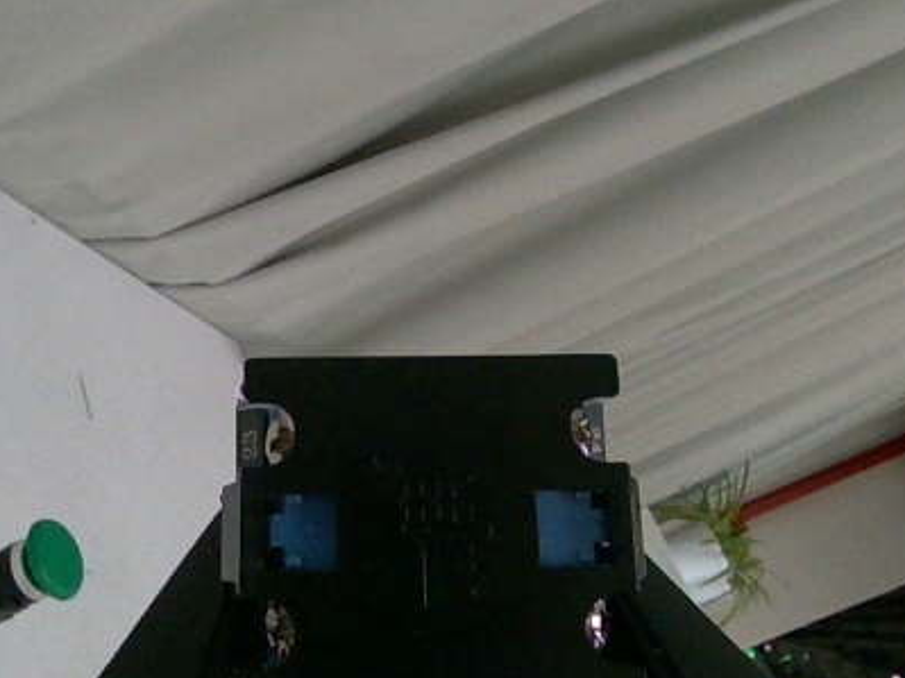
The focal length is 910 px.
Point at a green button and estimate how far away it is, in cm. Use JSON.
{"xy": [53, 554], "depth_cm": 40.7}
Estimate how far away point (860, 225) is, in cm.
111.9
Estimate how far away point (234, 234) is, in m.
0.790
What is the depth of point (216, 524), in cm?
9.0
